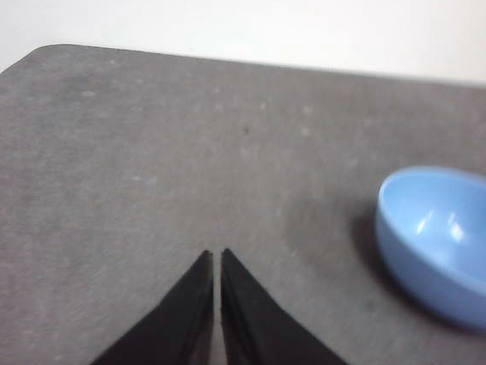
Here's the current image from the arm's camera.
Compute the depth of the blue bowl at pixel [431, 209] in camera coordinates. [centimetres] Answer: 33 centimeters
The gripper must shift which way to line up with the blue bowl at pixel [431, 209], left or right? Answer: right
